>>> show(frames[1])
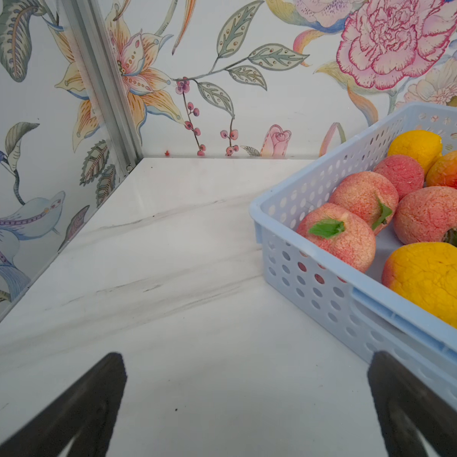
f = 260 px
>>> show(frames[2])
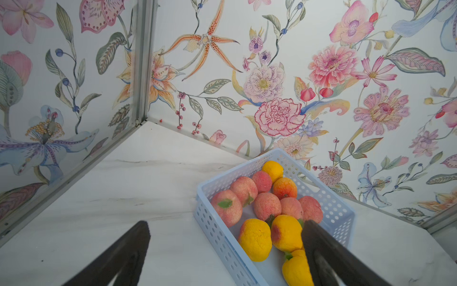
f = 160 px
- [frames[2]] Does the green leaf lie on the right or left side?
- Left.
